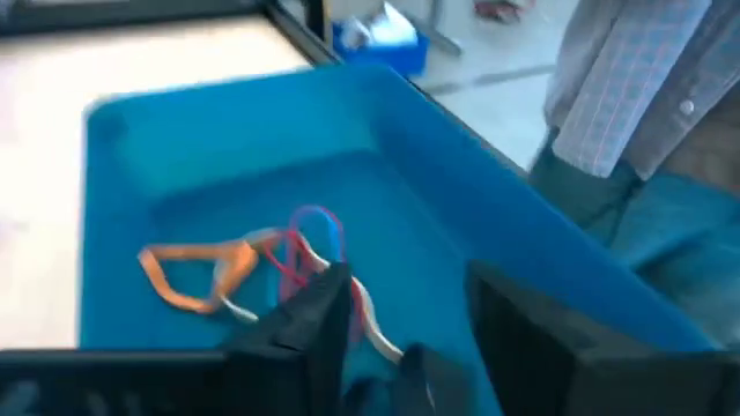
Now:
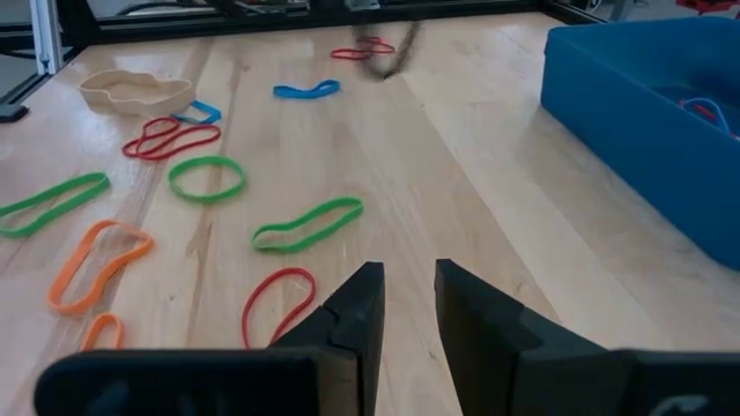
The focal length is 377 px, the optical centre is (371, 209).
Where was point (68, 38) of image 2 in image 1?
out of view
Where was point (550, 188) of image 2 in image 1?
out of view
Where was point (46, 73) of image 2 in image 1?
out of view
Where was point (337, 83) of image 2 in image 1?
out of view
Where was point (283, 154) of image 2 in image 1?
out of view
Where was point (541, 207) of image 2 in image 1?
out of view
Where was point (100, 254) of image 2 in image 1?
out of view
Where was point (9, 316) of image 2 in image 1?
out of view
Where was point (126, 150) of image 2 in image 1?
out of view
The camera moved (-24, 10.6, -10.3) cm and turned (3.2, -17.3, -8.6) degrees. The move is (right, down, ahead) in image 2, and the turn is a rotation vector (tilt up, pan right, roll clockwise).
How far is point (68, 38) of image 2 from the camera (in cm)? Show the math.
Same point in image 1: out of view, so can't triangulate
Depth ≈ 52.3 cm
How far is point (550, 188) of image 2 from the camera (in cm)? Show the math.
Same point in image 1: out of view, so can't triangulate
Depth ≈ 28.1 cm
